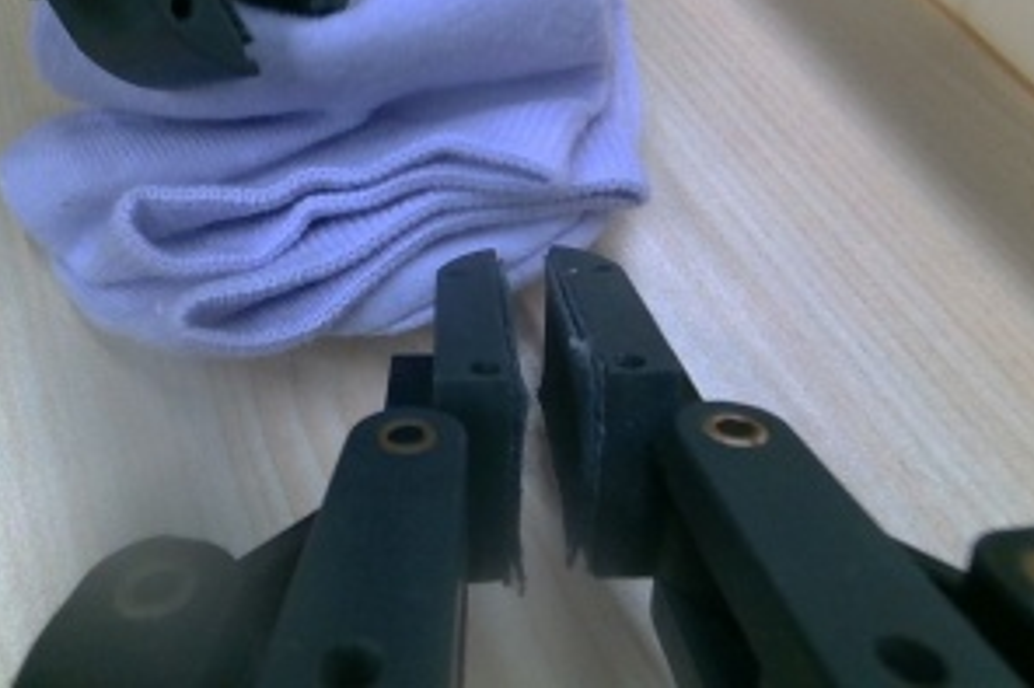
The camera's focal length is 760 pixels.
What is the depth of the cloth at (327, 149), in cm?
10.2
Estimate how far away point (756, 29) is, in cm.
14.1
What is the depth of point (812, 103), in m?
0.133
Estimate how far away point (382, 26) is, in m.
0.100
